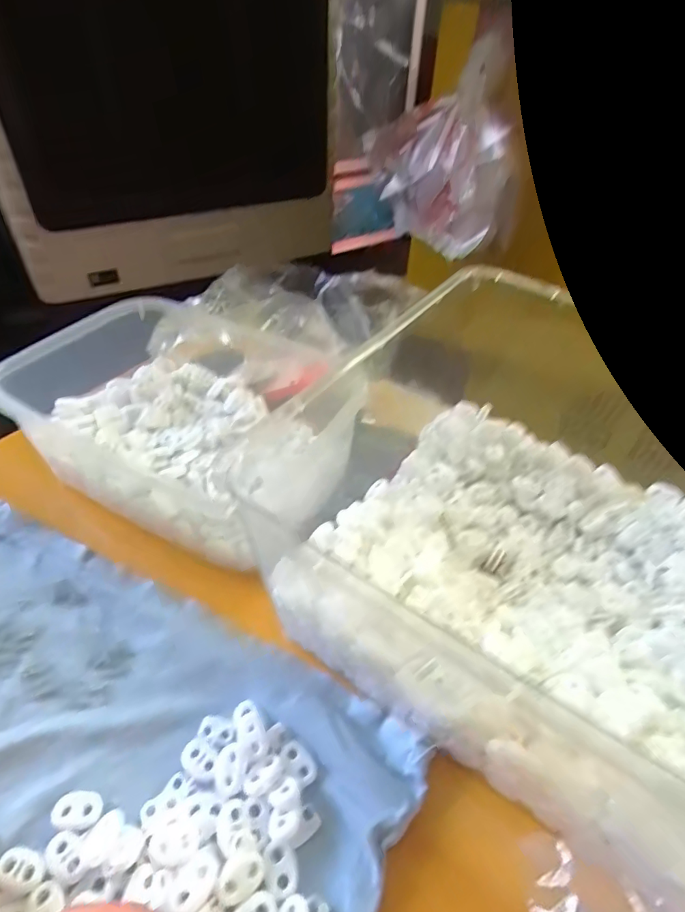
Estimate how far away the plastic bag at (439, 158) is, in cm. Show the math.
Edge pixels: (481, 35), (486, 248)
Actual span ≈ 33.4 cm
Span in pixels = √((486 - 481)² + (248 - 35)²) = 213 px
Focal length ≈ 500 px
Distance from the camera = focal length × actual span / span in pixels = 500 × 33.4 / 213 = 78.4 cm
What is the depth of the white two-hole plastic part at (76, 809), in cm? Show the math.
Edge pixels: (51, 812), (103, 812)
Actual span ≈ 2.5 cm
Span in pixels = 103 - 51 = 52 px
Distance from the camera = focal length × actual span / span in pixels = 500 × 2.5 / 52 = 24.0 cm
